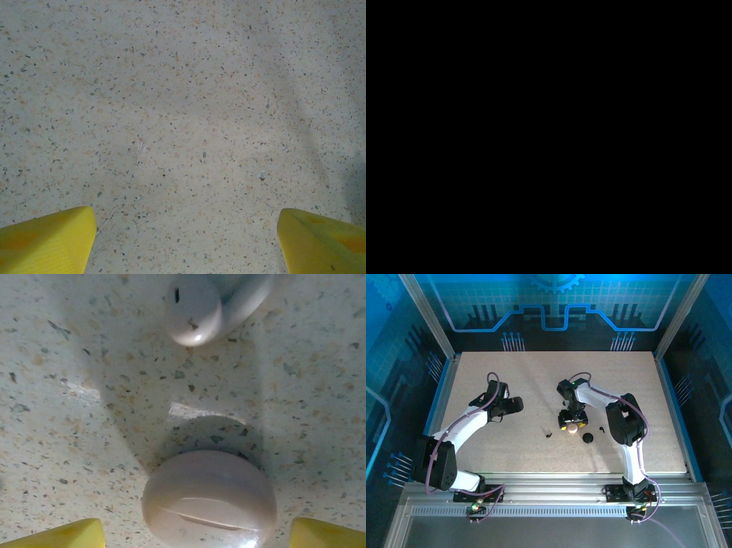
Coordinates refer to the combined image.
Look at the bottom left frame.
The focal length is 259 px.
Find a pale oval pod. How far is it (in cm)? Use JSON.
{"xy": [209, 504], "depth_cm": 7.9}
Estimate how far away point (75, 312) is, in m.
0.072
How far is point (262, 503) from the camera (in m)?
0.082
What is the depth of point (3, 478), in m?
0.115
